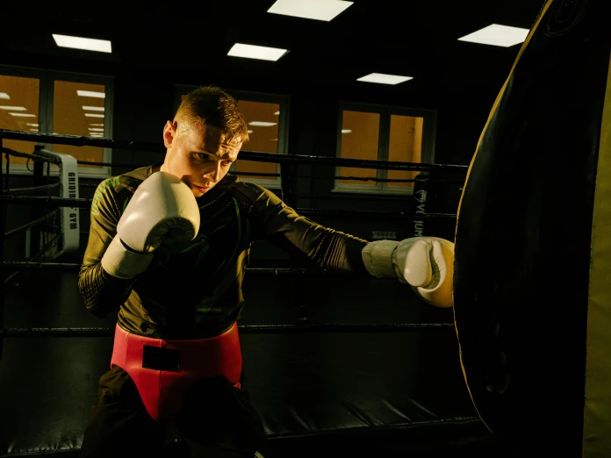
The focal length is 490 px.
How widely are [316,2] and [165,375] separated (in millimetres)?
3955

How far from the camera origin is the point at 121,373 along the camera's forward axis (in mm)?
1104

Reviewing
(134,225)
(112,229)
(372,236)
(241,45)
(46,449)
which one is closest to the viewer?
(134,225)

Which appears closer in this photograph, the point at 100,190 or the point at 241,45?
the point at 100,190

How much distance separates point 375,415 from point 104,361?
4.43 feet

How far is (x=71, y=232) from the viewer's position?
169 inches

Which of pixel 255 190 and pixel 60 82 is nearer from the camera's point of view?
pixel 255 190

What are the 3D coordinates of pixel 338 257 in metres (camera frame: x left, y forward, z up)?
(-0.08, 1.14, -0.07)

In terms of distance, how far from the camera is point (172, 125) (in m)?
1.14

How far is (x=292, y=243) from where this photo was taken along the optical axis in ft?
4.07

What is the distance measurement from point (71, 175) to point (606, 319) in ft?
14.8

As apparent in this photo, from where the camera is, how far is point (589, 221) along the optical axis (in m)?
0.49

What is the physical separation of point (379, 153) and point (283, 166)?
6140 mm

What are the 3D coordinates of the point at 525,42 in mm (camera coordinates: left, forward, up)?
(-247, 554, 210)

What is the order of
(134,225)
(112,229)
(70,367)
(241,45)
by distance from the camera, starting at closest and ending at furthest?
(134,225)
(112,229)
(70,367)
(241,45)

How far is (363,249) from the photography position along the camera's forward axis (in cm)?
110

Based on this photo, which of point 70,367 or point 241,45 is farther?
point 241,45

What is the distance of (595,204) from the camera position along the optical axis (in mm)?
492

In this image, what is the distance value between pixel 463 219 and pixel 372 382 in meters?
1.83

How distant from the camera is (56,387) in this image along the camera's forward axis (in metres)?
1.95

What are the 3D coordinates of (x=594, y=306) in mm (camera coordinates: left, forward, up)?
(-289, 492, -77)

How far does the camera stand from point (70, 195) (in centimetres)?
426

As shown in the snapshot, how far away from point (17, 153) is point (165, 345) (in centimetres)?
273
